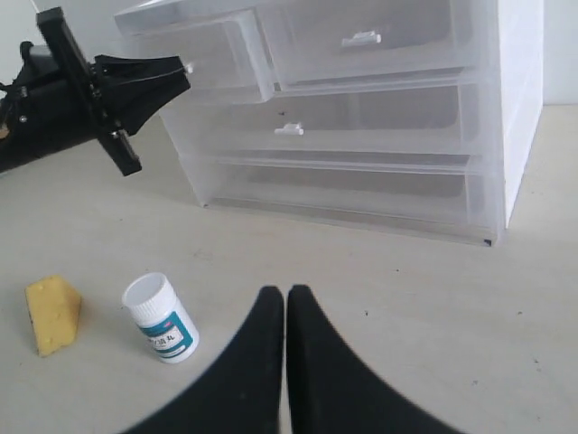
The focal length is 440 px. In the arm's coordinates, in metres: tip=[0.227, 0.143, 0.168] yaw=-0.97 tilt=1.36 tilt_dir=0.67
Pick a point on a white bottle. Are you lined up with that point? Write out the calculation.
White bottle: at (161, 318)
Going straight down, the gripper lands: below the picture
Error right in the picture ≈ -0.140 m
Error up in the picture ≈ 0.153 m
Picture right, in the arm's axes = (cos(yaw), sin(yaw)) = (cos(-0.97), sin(-0.97)) = (0.565, -0.825)
Picture up, in the arm's axes = (-sin(yaw), cos(yaw)) = (0.825, 0.565)
Move = error right × picture right + error up × picture up = -0.140 × (0.565, -0.825) + 0.153 × (0.825, 0.565) = (0.047, 0.202) m
New position = tip + move = (0.227, 0.143) + (0.047, 0.202) = (0.274, 0.345) m
Distance to move = √(0.047² + 0.202²) = 0.207 m
Lined up (within 0.02 m)? 0.207 ≥ 0.02, so no
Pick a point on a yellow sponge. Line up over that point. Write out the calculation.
Yellow sponge: at (53, 313)
Going straight down, the gripper lands: below the picture
Error right in the picture ≈ -0.282 m
Error up in the picture ≈ 0.219 m
Picture right, in the arm's axes = (cos(yaw), sin(yaw)) = (cos(-0.97), sin(-0.97)) = (0.565, -0.825)
Picture up, in the arm's axes = (-sin(yaw), cos(yaw)) = (0.825, 0.565)
Move = error right × picture right + error up × picture up = -0.282 × (0.565, -0.825) + 0.219 × (0.825, 0.565) = (0.021, 0.356) m
New position = tip + move = (0.227, 0.143) + (0.021, 0.356) = (0.248, 0.499) m
Distance to move = √(0.021² + 0.356²) = 0.357 m
Lined up before moving (within 0.02 m)? 0.357 ≥ 0.02, so no
